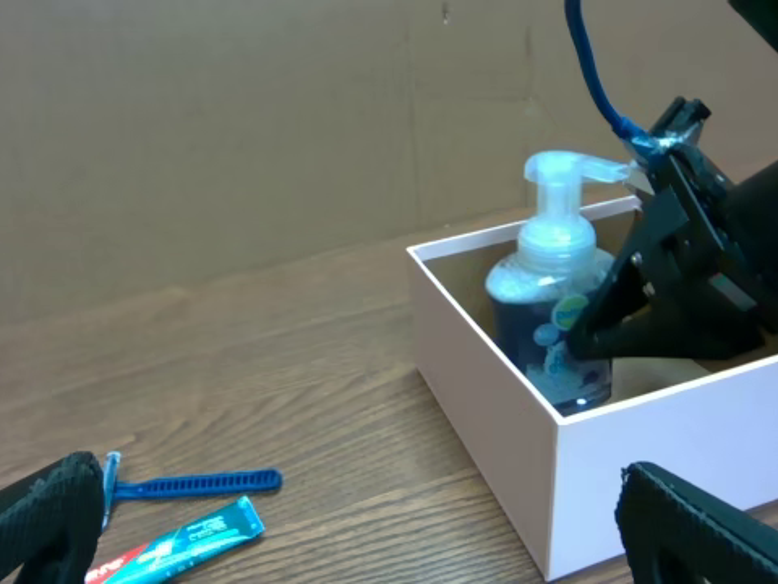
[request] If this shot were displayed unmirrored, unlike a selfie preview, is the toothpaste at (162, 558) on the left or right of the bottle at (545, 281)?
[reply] left
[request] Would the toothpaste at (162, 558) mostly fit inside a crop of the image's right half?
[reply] no
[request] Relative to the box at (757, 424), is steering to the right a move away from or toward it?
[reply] toward
